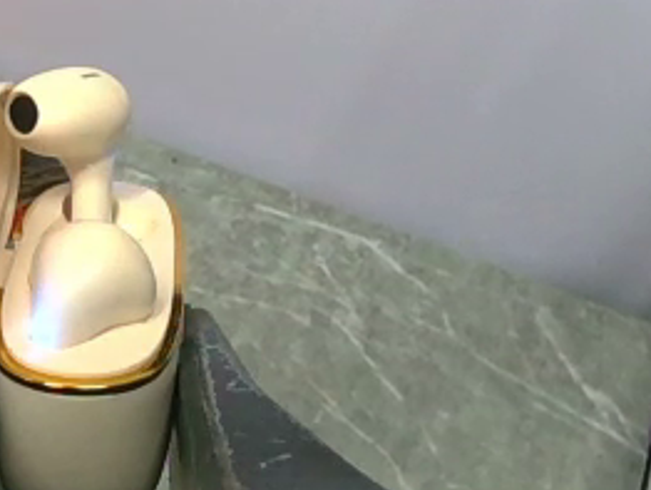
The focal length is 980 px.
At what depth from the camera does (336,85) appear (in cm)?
80.2

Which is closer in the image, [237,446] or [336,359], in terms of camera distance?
[237,446]

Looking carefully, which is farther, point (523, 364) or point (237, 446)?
point (523, 364)

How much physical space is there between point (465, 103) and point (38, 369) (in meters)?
0.694

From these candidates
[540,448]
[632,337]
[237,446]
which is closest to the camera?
[237,446]

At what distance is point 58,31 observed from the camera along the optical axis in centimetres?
87.8

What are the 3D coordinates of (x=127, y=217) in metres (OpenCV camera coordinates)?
(-0.026, -0.004, 0.128)

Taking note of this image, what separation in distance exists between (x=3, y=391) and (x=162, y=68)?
77.4 cm

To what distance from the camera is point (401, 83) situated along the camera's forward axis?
781 millimetres

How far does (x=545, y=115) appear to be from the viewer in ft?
2.480

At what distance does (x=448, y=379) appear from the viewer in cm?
64.2

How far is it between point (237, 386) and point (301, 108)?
0.726m

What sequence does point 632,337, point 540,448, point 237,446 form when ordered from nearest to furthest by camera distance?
point 237,446
point 540,448
point 632,337

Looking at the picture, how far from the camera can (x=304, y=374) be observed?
2.018 feet

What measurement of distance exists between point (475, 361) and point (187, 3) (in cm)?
38.3

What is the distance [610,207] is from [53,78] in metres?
0.686

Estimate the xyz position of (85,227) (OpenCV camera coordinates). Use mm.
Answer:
(-28, -2, 111)

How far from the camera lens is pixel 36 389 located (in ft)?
0.332

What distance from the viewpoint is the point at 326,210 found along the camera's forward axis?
794mm

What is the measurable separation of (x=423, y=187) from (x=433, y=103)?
2.89 inches

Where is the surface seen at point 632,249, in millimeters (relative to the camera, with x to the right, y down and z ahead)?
(224, 3, 780)

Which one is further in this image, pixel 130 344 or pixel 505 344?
pixel 505 344

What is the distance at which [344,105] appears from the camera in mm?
807
